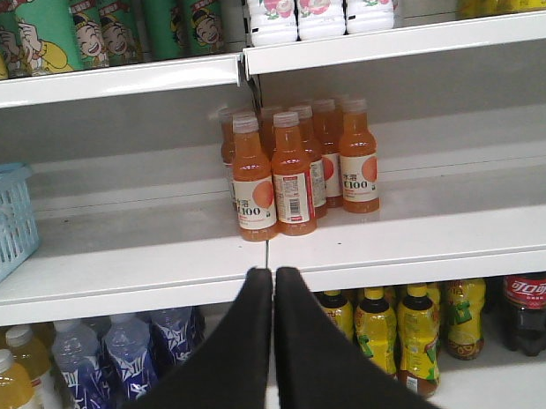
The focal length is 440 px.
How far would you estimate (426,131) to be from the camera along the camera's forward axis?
88.0 centimetres

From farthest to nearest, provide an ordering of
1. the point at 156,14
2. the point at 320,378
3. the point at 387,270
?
the point at 156,14 > the point at 387,270 > the point at 320,378

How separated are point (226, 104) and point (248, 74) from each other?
375 millimetres

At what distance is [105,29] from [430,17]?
56.8 centimetres

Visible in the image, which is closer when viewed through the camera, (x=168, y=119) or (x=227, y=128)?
(x=227, y=128)

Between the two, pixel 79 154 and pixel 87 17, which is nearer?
pixel 87 17

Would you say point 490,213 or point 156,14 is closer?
point 490,213

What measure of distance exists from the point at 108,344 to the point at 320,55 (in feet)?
1.860

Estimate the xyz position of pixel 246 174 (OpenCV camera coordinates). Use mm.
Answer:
(-41, -47, 670)

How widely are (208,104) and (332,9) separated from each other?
0.369 m

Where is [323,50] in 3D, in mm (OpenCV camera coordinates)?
(57, -175, 492)

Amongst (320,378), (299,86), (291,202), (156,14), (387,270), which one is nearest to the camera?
(320,378)

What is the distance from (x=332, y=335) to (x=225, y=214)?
758mm

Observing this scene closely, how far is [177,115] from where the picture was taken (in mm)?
869

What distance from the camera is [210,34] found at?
2.494ft

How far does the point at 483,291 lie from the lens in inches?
30.55

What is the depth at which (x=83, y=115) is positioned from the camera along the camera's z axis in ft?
2.845

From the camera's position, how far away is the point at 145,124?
87.5cm

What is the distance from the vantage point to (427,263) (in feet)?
1.935

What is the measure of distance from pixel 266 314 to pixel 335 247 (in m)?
0.573

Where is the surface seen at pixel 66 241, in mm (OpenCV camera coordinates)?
(-378, 67, 803)

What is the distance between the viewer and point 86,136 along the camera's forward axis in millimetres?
883

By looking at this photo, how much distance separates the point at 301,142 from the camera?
685mm
